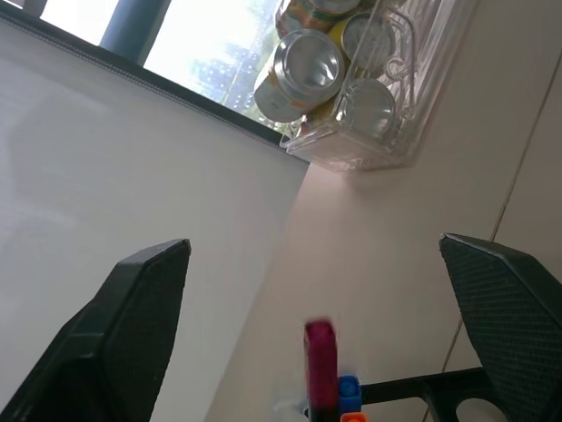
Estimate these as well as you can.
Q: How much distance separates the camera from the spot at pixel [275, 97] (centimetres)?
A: The spot at pixel [275, 97] sits about 30.8 cm away.
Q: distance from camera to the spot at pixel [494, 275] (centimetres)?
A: Roughly 7.7 cm.
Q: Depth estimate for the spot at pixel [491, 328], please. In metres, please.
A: About 0.079 m from the camera.
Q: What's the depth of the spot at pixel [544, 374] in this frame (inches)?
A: It's 2.5 in away.
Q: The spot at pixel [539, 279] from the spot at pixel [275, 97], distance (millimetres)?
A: Close to 270 mm.
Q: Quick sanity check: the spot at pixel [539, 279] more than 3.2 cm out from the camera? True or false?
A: true
